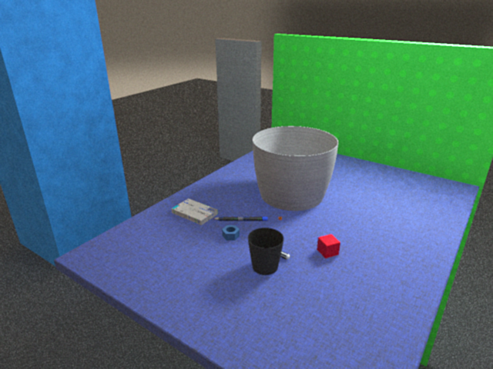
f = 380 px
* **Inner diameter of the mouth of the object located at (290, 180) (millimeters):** 238
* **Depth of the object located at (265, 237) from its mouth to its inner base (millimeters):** 75
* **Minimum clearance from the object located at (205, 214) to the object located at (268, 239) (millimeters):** 202
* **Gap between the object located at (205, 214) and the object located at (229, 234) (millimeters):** 74
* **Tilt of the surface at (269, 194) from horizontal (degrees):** 76
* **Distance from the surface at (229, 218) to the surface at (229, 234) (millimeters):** 89
